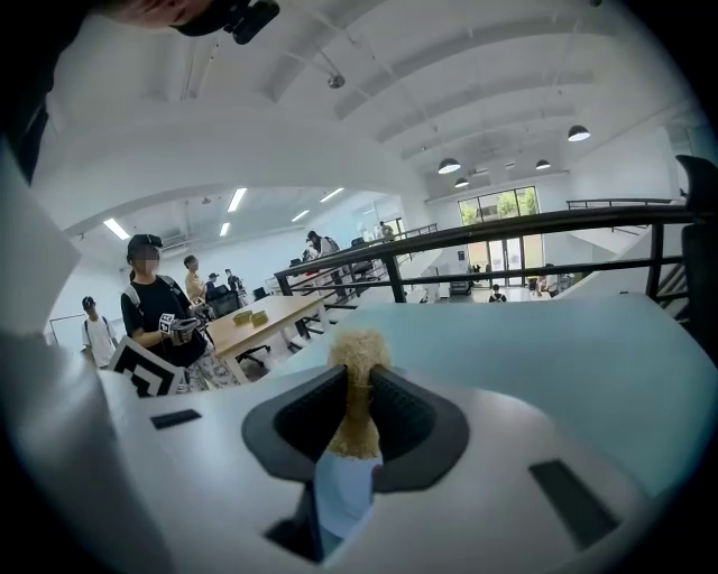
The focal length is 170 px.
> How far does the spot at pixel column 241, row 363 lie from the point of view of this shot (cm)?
194.7 cm
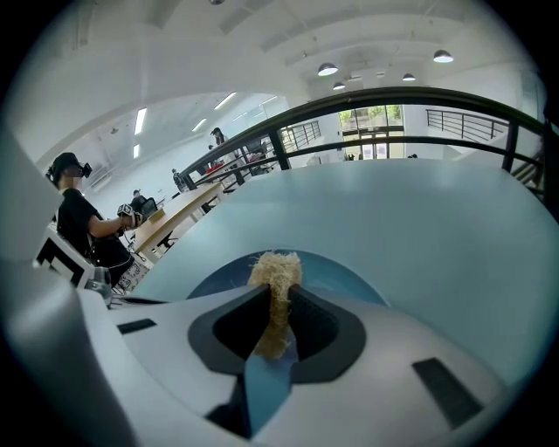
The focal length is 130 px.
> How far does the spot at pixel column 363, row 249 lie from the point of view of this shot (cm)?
16.1 cm
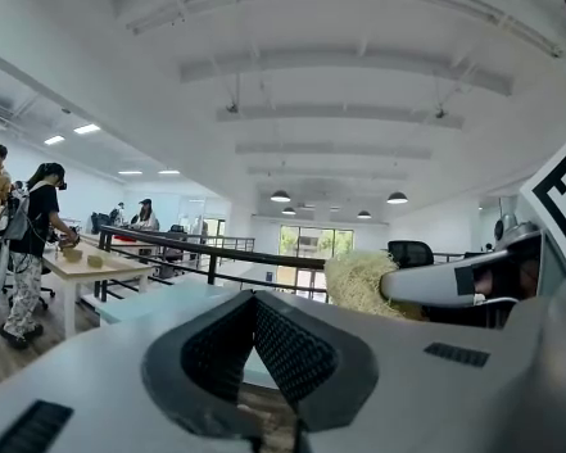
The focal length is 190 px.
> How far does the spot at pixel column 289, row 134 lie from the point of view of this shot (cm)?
439.9 cm
